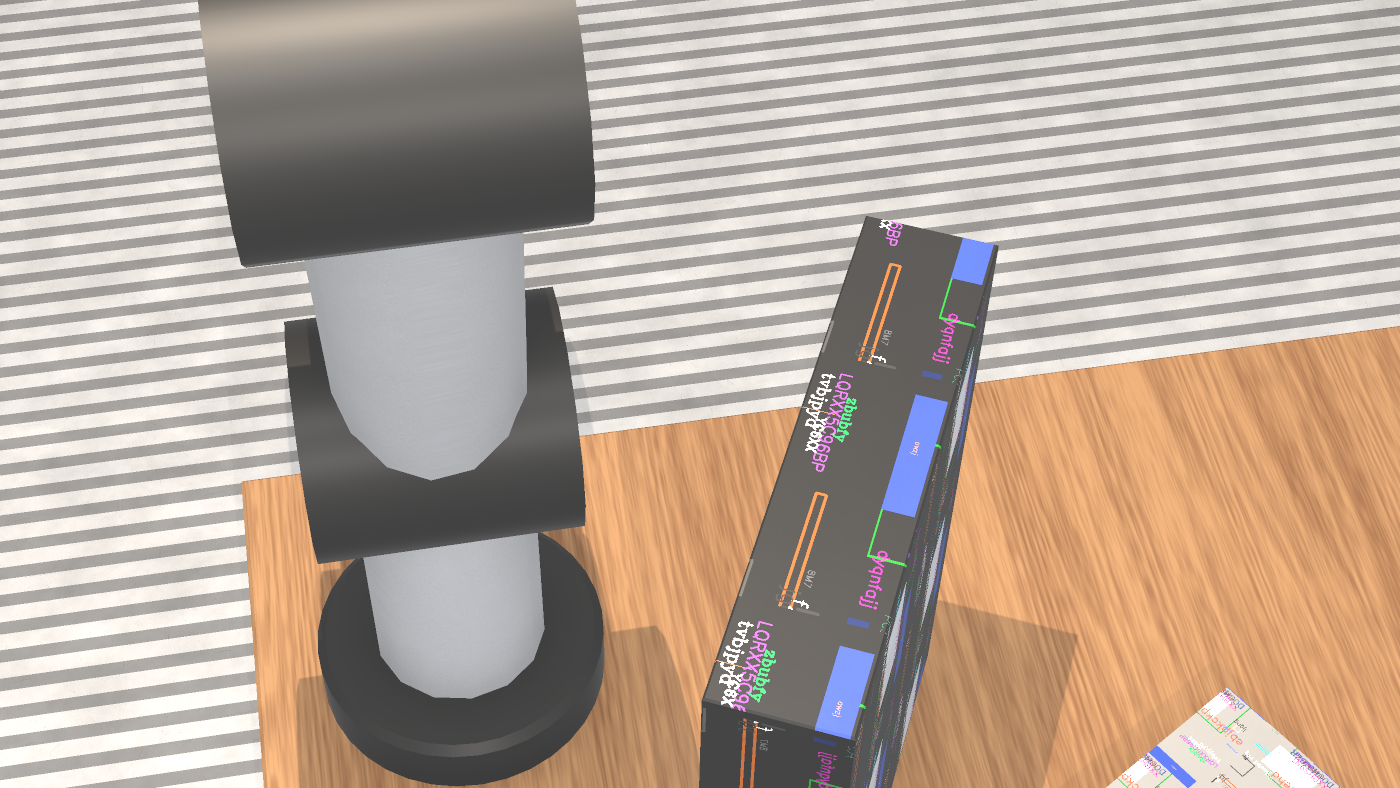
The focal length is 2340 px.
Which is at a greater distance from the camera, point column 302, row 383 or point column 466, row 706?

Point column 466, row 706, it's more distant.

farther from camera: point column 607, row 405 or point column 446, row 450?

Point column 607, row 405, by depth.

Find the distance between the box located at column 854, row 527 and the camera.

I'd say 80.8 centimetres.

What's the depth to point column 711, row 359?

Its depth is about 216.8 centimetres.

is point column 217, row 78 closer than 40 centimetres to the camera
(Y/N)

N

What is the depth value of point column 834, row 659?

77.5 centimetres.

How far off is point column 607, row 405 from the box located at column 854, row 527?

About 133.3 centimetres.

